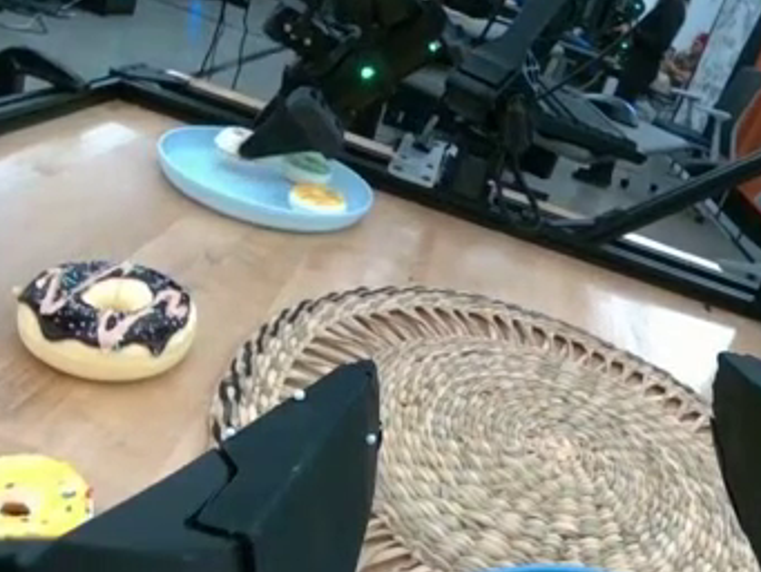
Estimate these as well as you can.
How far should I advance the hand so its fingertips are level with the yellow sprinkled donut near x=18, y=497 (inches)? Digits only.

4.5

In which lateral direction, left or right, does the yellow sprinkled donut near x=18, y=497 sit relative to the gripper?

left

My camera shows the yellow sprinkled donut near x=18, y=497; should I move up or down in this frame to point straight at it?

down

